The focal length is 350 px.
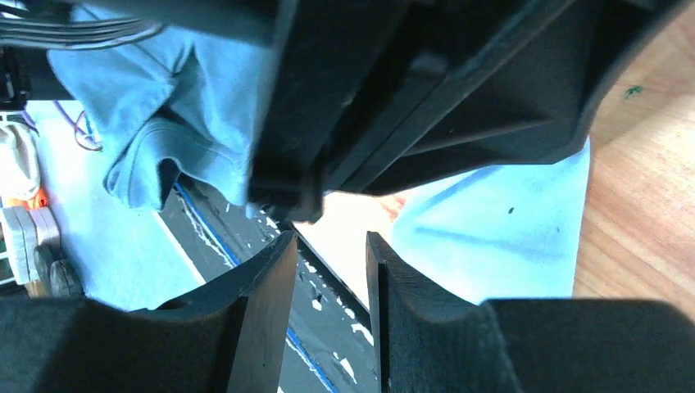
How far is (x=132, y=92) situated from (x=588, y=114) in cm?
26.8

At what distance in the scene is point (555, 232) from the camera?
131 mm

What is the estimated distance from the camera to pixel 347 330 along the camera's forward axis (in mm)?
219

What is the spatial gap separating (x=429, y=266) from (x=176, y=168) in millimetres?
227

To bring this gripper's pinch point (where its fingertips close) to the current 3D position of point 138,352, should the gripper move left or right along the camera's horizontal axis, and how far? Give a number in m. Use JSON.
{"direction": "left", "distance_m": 0.019}

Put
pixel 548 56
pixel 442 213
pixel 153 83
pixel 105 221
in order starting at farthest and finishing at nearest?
pixel 105 221 → pixel 153 83 → pixel 442 213 → pixel 548 56

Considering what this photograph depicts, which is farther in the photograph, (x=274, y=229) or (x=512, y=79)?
(x=274, y=229)

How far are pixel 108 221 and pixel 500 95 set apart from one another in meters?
0.521

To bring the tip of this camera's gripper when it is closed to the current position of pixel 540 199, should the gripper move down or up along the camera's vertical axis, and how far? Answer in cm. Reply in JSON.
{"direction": "up", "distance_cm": 1.8}

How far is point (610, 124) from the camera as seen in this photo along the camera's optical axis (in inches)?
4.54

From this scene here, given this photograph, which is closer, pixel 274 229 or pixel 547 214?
pixel 547 214

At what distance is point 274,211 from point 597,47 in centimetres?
6.4

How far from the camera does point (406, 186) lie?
0.093 metres

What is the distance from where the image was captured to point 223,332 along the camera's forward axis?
0.200ft

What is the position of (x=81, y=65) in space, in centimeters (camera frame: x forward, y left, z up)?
(24.0, 18.1, 8.9)

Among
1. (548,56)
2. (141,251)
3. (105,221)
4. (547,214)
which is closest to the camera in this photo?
(548,56)

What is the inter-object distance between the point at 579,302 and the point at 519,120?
6.0 cm

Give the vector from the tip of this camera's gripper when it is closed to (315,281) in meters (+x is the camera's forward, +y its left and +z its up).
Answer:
(0.078, 0.012, -0.037)

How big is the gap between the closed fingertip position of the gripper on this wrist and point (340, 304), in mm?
84

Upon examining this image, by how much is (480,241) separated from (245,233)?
0.178 m

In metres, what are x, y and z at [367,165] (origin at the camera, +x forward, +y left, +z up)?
(0.071, -0.005, 0.006)

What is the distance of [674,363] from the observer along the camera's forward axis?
0.097 ft

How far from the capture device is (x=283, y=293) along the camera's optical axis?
116 millimetres

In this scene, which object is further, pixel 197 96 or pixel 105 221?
pixel 105 221

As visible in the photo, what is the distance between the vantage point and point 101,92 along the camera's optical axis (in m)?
0.249

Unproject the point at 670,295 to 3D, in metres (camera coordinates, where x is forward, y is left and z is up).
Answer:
(0.115, -0.108, -0.033)

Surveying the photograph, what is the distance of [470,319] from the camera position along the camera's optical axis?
37 mm
